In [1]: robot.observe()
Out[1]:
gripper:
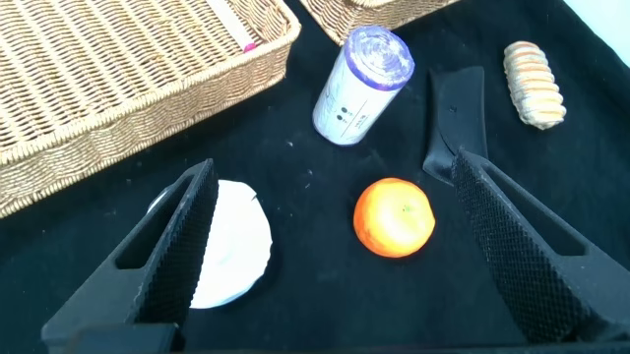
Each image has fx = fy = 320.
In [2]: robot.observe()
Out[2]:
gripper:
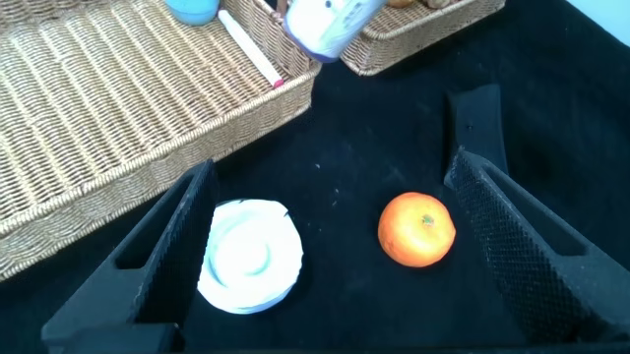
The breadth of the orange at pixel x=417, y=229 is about 7.3cm.
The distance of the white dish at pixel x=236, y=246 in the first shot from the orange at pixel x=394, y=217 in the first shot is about 13.8cm.
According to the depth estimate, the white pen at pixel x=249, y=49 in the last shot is 41.8cm from the camera.
